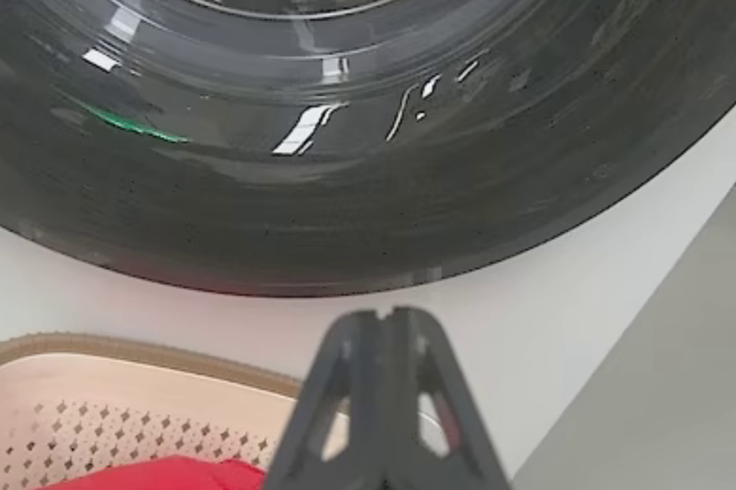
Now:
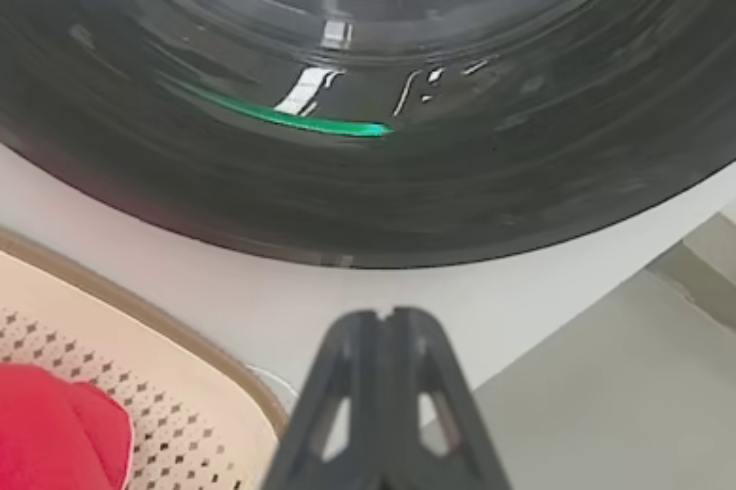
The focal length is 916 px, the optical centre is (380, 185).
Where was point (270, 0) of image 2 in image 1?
[268, 56]
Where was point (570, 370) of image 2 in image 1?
[720, 319]
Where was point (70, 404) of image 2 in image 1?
[219, 483]
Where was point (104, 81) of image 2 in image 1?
[155, 178]
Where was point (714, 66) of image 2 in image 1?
out of view
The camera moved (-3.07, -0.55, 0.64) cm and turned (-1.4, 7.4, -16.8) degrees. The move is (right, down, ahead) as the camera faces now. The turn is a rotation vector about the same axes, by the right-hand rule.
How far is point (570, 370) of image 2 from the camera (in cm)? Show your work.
Match in image 1: (720, 319)
Lens distortion: small
With the camera's turn undone = (720, 319) rotated by (1.4, -7.4, 16.8) degrees = (544, 364)
Disparity in x = 544 - 570 = -26 px
Pixels from centre = 544 - 380 = 164 px
Depth = (focal length * move right - pixels from centre * move ahead) / disparity = (916 * (-3.07) - 164 * 0.64) / (-26) = (-2812.12 - 104.96) / (-26) = -2917.08 / (-26) = 112.2 cm
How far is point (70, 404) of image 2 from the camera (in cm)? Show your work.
Match in image 1: (219, 483)
Lens distortion: small
With the camera's turn undone = (219, 483) rotated by (1.4, -7.4, 16.8) degrees = (17, 391)
Disparity in x = 17 - 70 = -53 px
Pixels from centre = 17 - 380 = -363 px
Depth = (focal length * move right - pixels from centre * move ahead) / disparity = (916 * (-3.07) - (-363) * 0.64) / (-53) = (-2812.12 - (-232.32)) / (-53) = -2579.8 / (-53) = 48.7 cm
